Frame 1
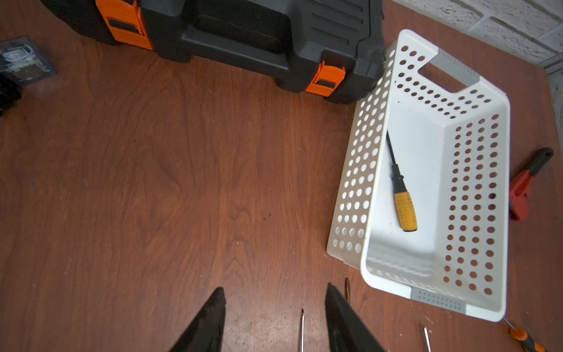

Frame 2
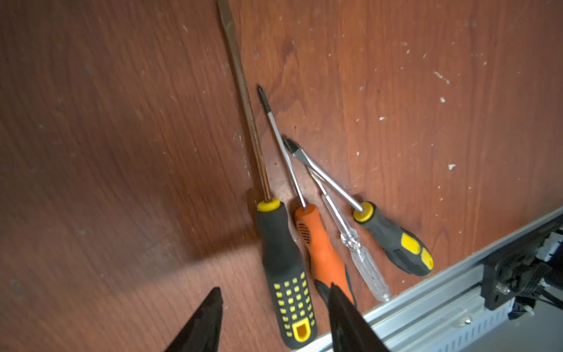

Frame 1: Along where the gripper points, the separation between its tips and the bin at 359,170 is 6 inches.
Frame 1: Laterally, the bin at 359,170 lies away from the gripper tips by 4 inches right.
